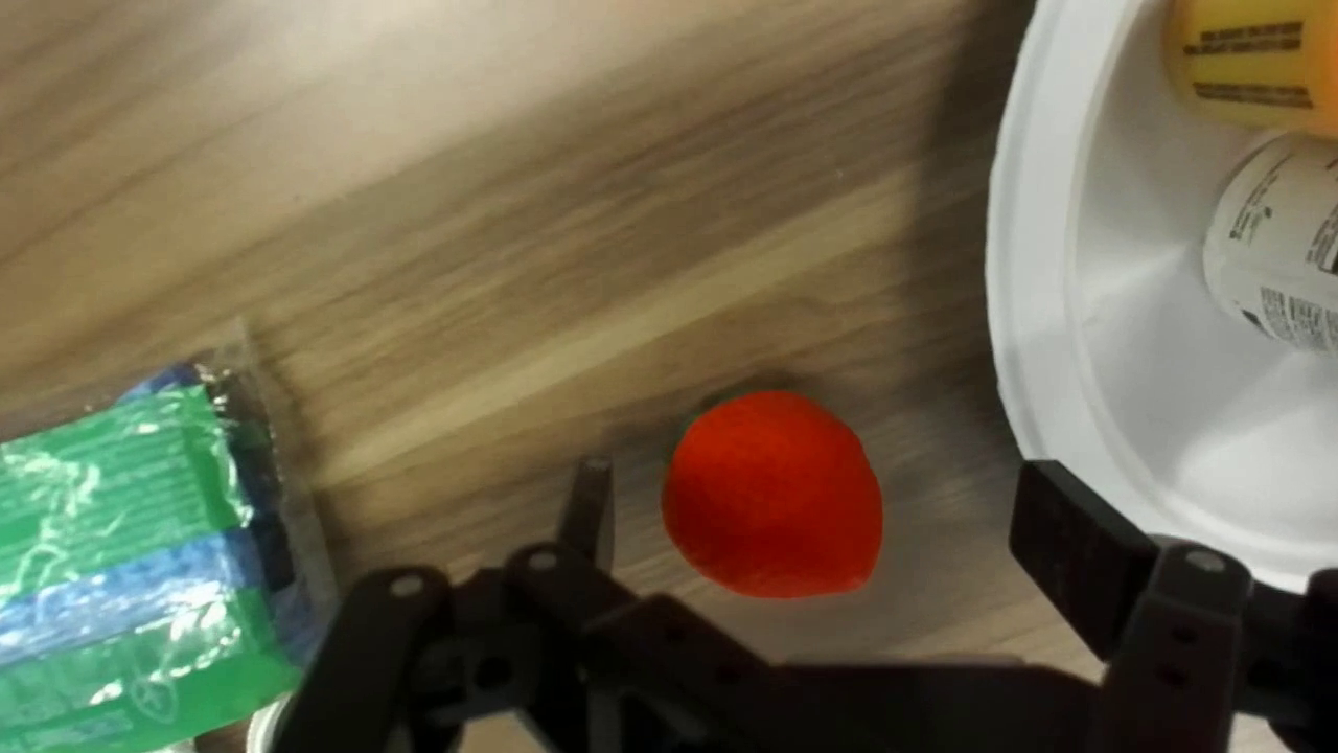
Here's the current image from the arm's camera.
Between the red ball at pixel (773, 496) and the green-and-blue plastic packet at pixel (136, 574), how far is it? About 125 millimetres.
How wide is the red ball, for grasping purposes? roughly 44 millimetres
